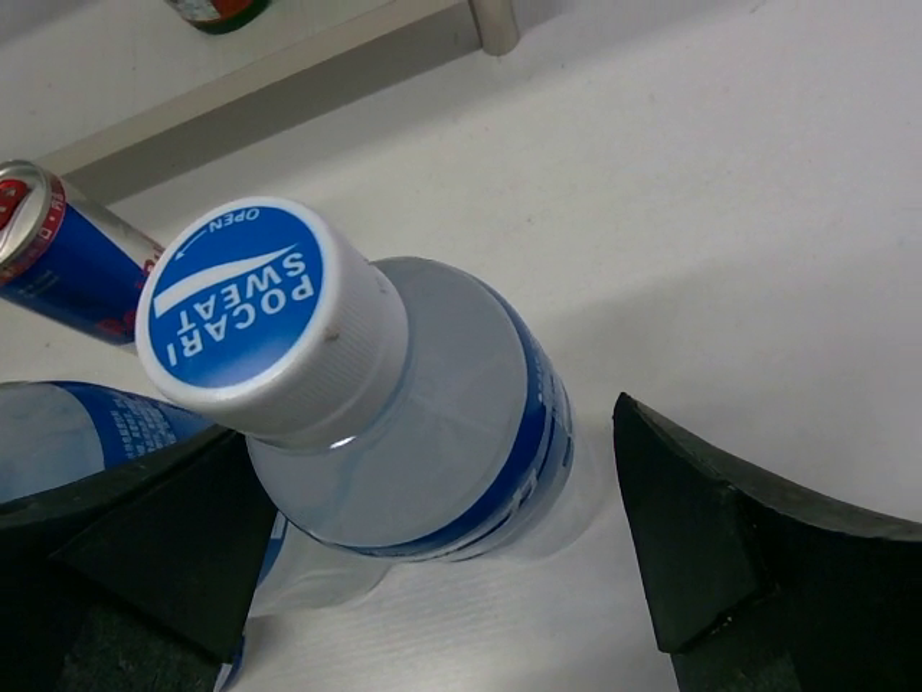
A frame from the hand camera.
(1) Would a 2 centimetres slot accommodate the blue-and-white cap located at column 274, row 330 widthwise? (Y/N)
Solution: N.
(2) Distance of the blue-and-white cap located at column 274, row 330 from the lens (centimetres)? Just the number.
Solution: 6.4
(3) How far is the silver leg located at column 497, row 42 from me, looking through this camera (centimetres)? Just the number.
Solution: 34.1
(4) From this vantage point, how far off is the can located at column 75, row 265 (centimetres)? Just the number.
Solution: 21.7
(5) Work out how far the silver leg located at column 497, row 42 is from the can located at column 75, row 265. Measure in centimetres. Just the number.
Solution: 25.9
